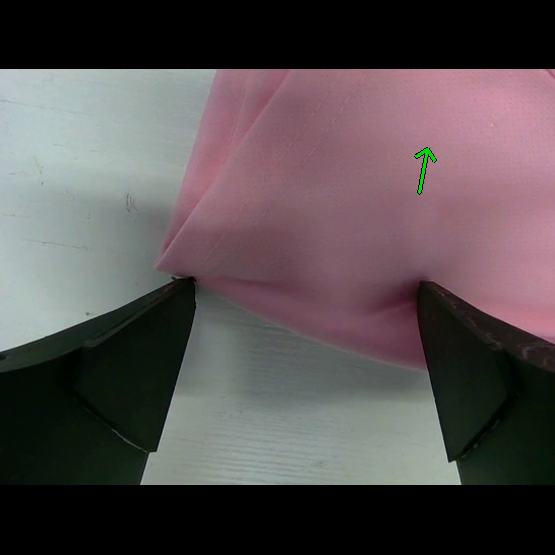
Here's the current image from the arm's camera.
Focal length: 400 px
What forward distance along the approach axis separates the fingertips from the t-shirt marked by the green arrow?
2.6 cm
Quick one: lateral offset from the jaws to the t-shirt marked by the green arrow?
4.1 cm right
